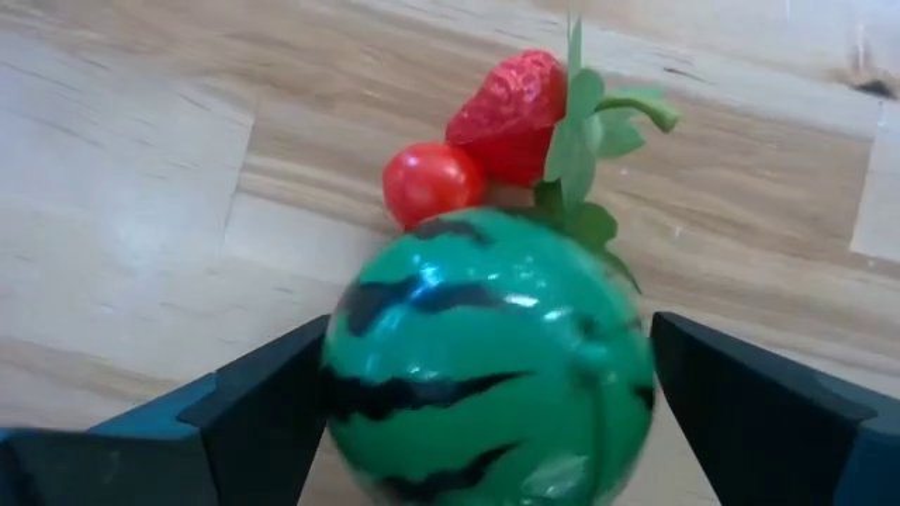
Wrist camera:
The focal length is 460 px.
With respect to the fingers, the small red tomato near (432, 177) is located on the left.
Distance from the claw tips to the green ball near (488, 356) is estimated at 3.9 centimeters.
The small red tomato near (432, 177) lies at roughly 10.7 centimeters from the camera.
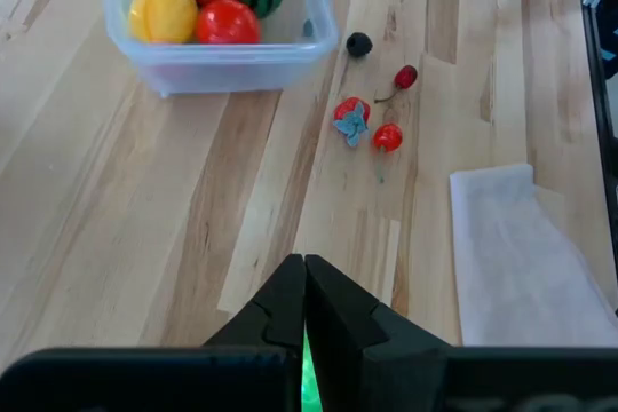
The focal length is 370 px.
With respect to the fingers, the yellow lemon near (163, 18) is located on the left.
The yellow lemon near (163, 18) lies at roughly 30.2 centimeters from the camera.
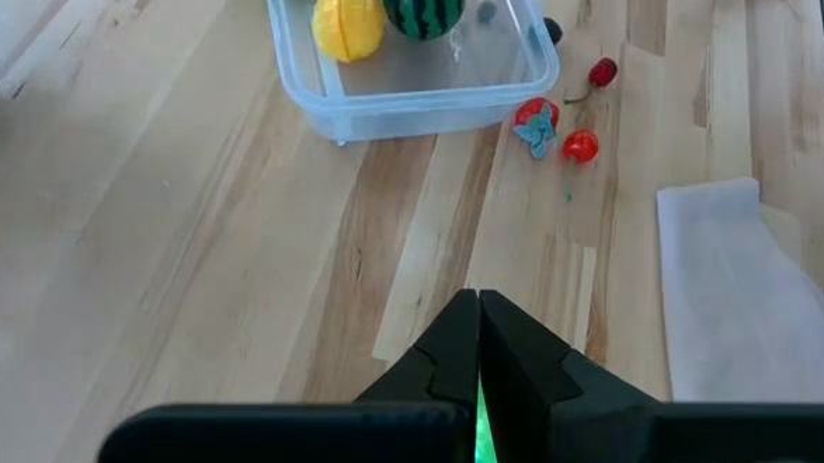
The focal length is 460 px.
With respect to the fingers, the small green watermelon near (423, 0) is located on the left.
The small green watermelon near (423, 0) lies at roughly 29.3 centimeters from the camera.
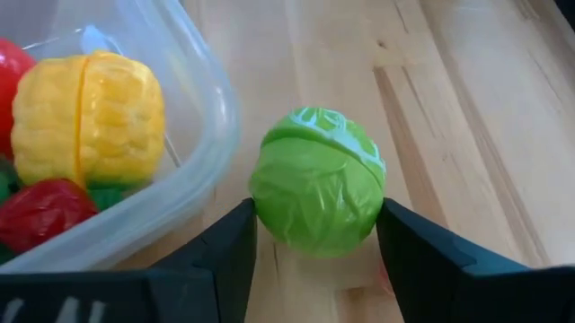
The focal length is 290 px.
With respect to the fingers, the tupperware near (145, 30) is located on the left.
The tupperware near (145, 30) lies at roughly 16.6 centimeters from the camera.
